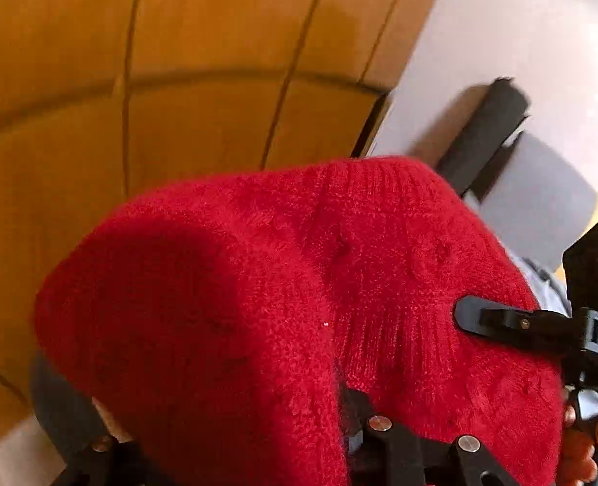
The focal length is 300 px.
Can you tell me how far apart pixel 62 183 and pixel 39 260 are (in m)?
0.130

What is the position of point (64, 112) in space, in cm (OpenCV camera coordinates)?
(-27.8, -17.5, 25.8)

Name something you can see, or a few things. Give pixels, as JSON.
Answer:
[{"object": "red knit sweater", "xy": [265, 315]}]

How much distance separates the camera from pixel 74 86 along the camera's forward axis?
247mm

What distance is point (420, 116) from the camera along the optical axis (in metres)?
1.120

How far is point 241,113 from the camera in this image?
51.4 cm

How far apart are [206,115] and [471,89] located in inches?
41.60

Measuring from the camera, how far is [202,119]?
0.455m

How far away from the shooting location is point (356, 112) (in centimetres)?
85.0

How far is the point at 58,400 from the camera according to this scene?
7.08 inches

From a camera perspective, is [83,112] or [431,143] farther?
[431,143]

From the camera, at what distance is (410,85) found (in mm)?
1077

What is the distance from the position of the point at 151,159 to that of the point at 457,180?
3.208 feet

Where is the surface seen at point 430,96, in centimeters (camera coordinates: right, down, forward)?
(54.4, -62.2, 105.5)

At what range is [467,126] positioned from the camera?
36.90 inches

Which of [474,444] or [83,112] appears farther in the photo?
[83,112]

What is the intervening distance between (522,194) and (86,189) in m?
1.163

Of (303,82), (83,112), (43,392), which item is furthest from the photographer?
(303,82)
